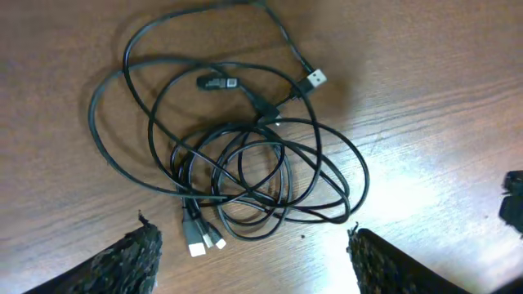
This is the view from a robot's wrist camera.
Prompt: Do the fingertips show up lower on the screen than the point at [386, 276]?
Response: No

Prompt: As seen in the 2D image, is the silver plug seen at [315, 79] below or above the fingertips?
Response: Above

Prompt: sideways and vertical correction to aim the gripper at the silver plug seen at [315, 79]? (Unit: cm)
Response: 5 to the right and 2 up

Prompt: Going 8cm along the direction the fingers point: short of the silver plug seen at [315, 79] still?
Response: Yes

